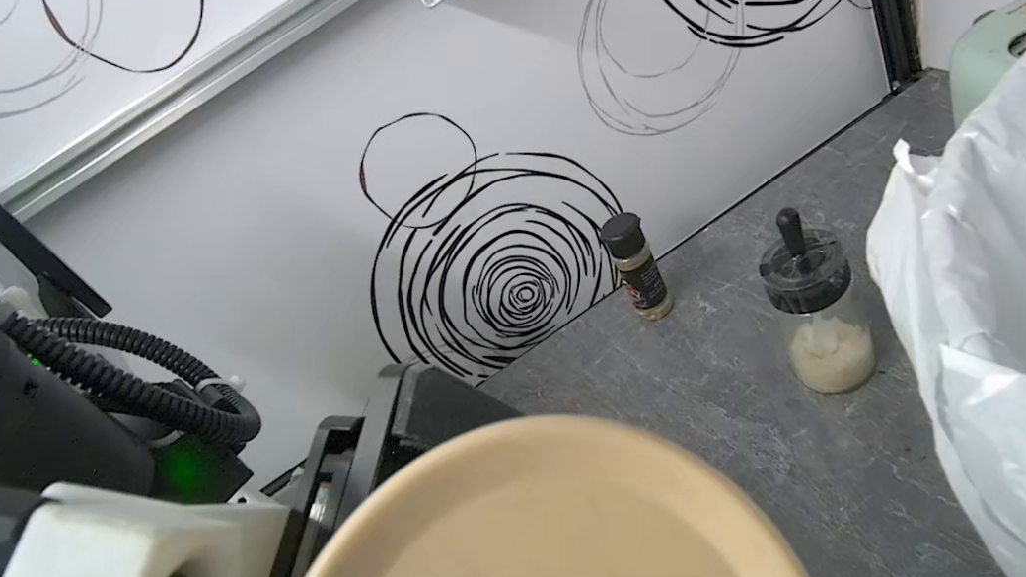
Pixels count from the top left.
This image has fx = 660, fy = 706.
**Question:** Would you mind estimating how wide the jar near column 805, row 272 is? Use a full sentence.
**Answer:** The jar near column 805, row 272 has a width of 0.053 m.

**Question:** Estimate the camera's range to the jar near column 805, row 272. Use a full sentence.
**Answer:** The jar near column 805, row 272 sits 0.471 m from the camera.

